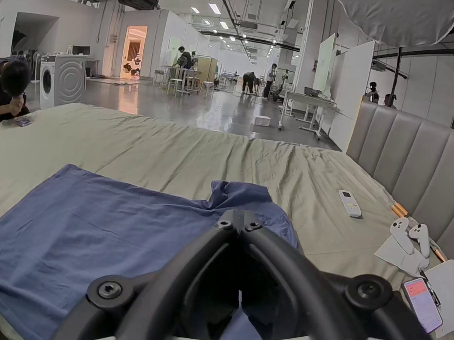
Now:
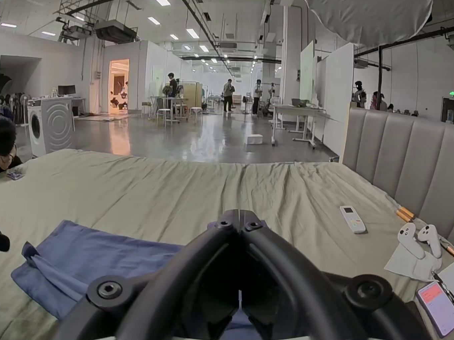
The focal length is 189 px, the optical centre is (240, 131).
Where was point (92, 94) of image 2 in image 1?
[106, 57]
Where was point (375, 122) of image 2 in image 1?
[383, 117]
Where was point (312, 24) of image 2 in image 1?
[337, 17]
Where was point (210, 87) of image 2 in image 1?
[225, 65]
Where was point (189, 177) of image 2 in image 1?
[197, 140]
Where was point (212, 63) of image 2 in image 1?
[230, 41]
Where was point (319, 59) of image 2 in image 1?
[338, 53]
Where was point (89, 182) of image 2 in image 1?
[97, 133]
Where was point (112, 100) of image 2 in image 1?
[126, 65]
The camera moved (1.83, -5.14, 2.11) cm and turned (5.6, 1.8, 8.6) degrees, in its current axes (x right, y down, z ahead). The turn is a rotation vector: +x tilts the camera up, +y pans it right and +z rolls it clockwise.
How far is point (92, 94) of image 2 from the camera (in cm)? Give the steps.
Match in image 1: (106, 57)
Lens distortion: too large to triangulate
Depth ≈ 584.8 cm
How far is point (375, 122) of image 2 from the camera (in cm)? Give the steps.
Match in image 1: (383, 117)
Lens distortion: too large to triangulate
Depth ≈ 76.0 cm
